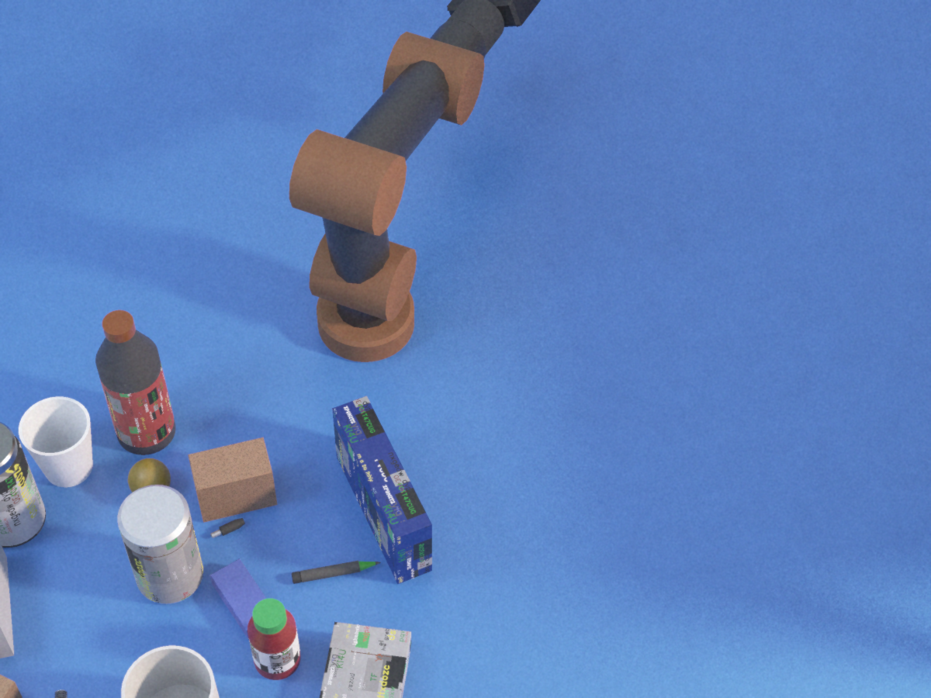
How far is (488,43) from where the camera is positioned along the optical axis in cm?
181.0

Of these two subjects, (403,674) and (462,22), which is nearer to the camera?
(403,674)

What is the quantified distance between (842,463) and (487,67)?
0.685 m

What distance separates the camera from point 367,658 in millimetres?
1508

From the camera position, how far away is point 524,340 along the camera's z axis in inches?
69.42

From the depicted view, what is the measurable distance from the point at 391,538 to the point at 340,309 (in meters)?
0.298

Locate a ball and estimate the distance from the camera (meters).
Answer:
(148, 474), 1.606 meters

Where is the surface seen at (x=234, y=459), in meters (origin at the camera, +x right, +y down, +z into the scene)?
(-0.228, 0.109, 1.592)

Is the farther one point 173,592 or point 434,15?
point 434,15

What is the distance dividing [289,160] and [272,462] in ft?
1.387

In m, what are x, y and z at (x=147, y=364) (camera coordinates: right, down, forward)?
(-0.309, 0.015, 1.567)

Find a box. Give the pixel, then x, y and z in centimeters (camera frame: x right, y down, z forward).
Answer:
[382,490], at (-7.9, 13.6, 154.0)

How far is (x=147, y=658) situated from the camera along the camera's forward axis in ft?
4.761

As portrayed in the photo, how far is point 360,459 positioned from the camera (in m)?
1.560

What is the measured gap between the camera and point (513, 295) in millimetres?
1800

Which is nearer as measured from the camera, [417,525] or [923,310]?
[417,525]

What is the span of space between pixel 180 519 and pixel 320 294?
0.317m

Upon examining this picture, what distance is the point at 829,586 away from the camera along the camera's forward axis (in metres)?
1.591

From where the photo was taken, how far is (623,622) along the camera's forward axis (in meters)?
1.565
